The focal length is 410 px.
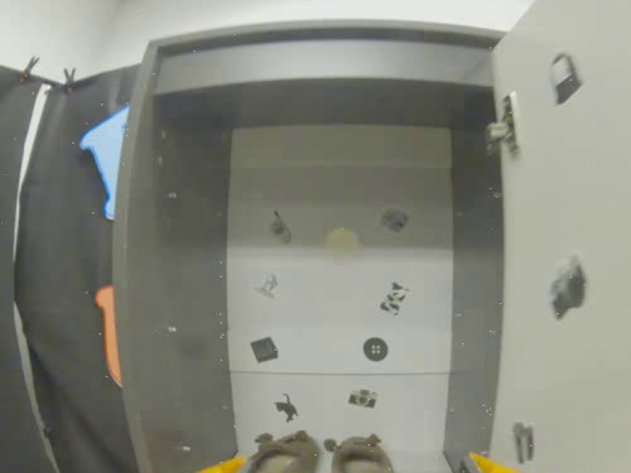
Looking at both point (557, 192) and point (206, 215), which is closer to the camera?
point (557, 192)

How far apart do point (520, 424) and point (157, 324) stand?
365 millimetres

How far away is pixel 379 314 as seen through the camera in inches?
24.59

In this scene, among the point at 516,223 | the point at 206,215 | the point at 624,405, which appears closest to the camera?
the point at 624,405

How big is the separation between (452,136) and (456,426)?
0.529 m

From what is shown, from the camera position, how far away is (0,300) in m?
0.878

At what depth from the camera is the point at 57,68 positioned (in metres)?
1.077

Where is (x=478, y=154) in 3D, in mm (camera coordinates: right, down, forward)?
(203, -128, 494)

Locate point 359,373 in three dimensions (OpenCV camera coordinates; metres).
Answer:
(0.066, 0.245, 0.609)

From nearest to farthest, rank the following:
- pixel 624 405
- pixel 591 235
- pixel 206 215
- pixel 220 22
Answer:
1. pixel 624 405
2. pixel 591 235
3. pixel 206 215
4. pixel 220 22

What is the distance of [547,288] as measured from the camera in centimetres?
26.2

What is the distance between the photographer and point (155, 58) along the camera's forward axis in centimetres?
40.1

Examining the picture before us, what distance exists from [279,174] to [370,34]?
335 millimetres

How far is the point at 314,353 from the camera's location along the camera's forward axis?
62.3 cm

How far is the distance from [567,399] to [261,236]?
0.532 meters

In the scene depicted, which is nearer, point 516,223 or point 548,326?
point 548,326

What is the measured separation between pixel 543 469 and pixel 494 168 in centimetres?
34.6

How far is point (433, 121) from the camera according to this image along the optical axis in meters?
0.599

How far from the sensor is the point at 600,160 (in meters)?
0.200

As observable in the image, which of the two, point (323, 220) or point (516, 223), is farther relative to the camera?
point (323, 220)

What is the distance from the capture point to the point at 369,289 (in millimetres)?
634

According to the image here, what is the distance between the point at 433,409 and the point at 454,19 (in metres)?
1.208

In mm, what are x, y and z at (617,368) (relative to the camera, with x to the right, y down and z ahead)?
(160, 73, 165)
